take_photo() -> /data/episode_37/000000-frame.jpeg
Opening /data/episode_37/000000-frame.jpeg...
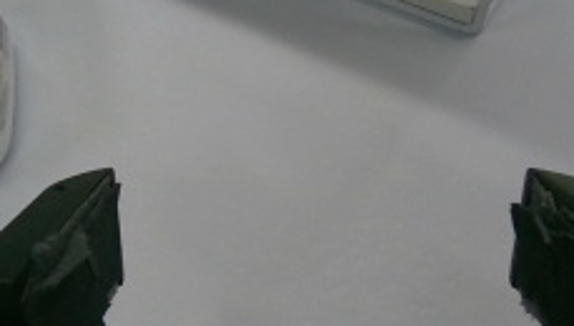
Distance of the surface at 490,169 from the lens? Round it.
It's about 22 cm away.
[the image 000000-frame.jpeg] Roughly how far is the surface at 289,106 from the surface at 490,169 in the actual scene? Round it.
About 9 cm, straight-line.
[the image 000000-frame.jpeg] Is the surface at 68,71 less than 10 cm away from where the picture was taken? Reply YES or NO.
NO
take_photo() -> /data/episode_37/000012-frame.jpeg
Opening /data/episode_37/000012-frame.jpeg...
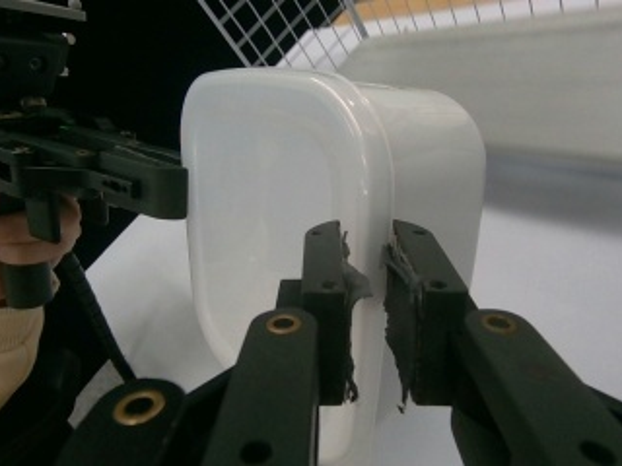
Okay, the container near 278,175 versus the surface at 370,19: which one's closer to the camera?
It's the container near 278,175.
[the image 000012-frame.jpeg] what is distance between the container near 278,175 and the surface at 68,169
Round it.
Best guess: 11 cm.
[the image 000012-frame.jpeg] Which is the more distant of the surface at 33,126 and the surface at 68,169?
It would be the surface at 33,126.
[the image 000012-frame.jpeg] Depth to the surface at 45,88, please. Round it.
Roughly 24 cm.
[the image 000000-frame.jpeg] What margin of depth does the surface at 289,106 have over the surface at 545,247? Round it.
The surface at 289,106 is 15 cm farther back.
